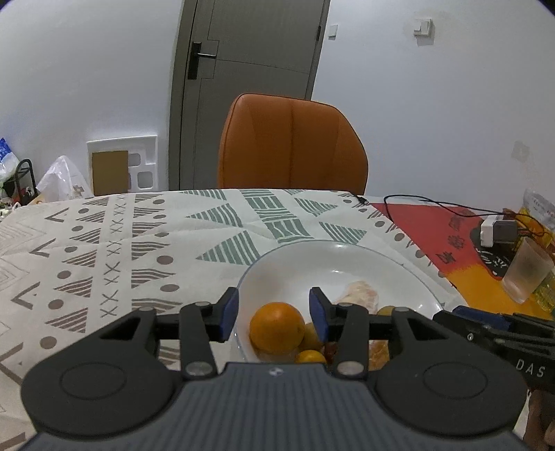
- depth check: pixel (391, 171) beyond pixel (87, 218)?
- Yes
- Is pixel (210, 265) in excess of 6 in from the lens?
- Yes
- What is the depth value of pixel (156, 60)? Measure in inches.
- About 44.4 in
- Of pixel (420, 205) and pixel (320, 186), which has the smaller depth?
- Pixel (420, 205)
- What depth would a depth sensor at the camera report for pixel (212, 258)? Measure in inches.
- About 11.3 in
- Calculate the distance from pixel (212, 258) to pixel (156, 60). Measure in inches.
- About 57.2 in
